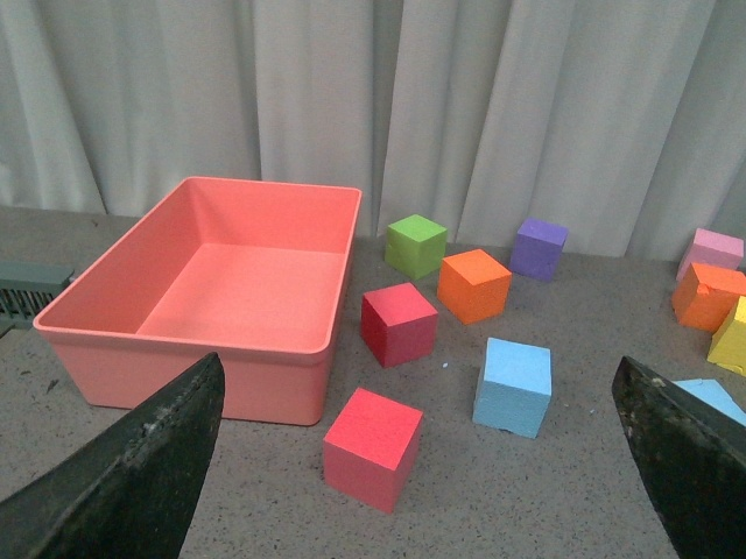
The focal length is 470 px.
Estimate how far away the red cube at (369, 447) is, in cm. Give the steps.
Real span ≈ 8.0 cm
Edge pixels: (349, 495), (390, 400)
Span in the image = sqrt((390 - 349)^2 + (495 - 400)^2) = 103 px
Distance from the camera = focal length * real span / span in the image = 470 * 8.0 / 103 = 36.5 cm
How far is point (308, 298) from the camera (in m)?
0.585
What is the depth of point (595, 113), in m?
0.615
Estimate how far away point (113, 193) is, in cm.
75.1
